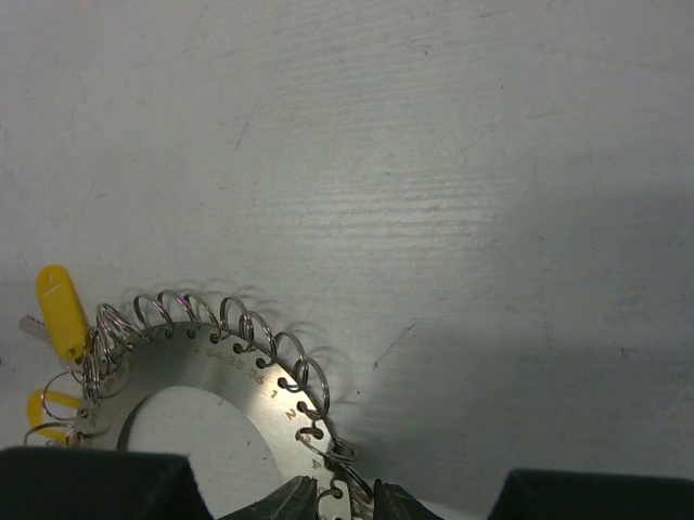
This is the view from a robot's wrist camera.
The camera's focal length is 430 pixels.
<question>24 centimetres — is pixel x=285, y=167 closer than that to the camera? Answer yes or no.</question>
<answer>Yes.</answer>
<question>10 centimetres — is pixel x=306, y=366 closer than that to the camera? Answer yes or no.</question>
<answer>No.</answer>
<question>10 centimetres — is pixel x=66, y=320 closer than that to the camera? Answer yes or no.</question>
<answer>No.</answer>
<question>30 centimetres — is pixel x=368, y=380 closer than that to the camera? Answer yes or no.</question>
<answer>Yes.</answer>
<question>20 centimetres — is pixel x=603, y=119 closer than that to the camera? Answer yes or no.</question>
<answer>Yes.</answer>
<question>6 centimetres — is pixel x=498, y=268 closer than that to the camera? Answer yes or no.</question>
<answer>No.</answer>
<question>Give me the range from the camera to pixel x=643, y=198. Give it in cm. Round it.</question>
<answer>11 centimetres.</answer>
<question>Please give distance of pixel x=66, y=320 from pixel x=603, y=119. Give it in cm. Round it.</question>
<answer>22 centimetres.</answer>
